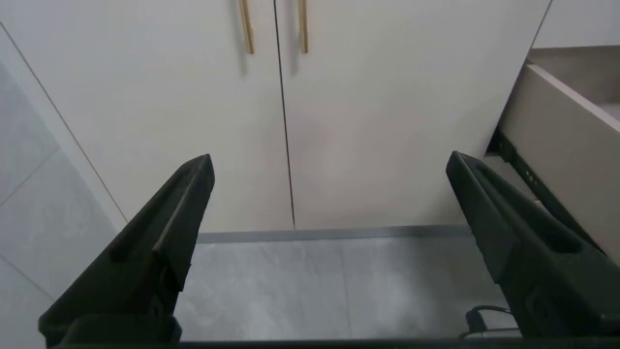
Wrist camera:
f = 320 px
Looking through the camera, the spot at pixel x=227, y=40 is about 48.6 centimeters away.
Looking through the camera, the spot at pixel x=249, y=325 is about 75.2 centimeters away.
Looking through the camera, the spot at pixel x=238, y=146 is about 62.7 centimeters away.
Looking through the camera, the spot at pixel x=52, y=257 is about 59.1 centimeters away.
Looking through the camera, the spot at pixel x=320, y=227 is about 81.4 centimeters away.
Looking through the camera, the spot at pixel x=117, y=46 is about 48.5 centimeters away.
